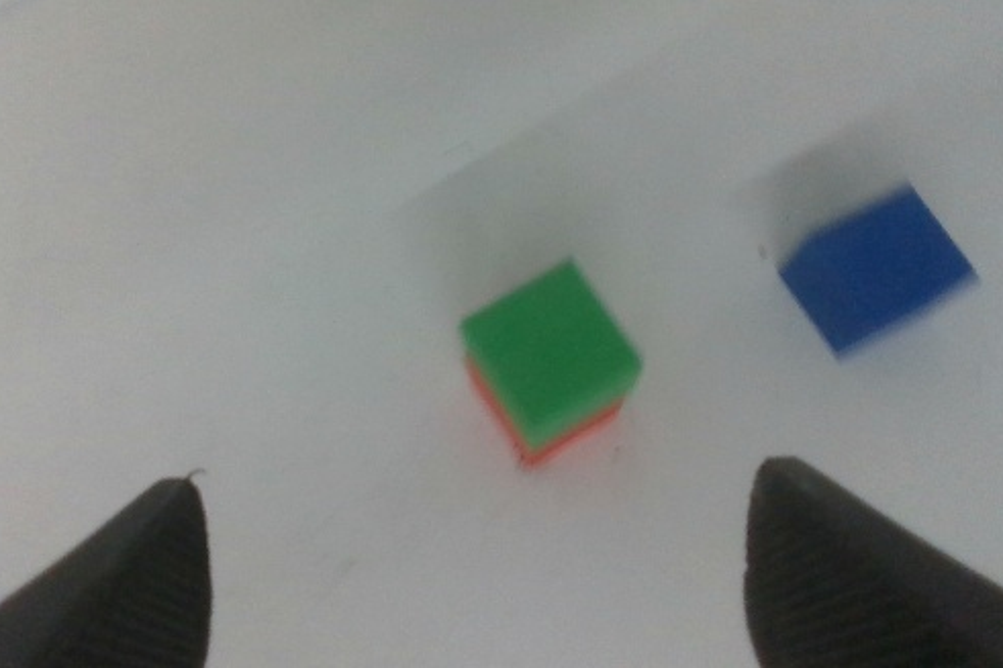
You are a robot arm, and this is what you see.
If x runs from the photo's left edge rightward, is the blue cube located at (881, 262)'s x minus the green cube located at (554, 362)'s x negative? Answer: no
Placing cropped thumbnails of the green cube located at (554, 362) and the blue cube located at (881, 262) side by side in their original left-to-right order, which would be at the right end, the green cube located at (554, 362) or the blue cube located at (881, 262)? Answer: the blue cube
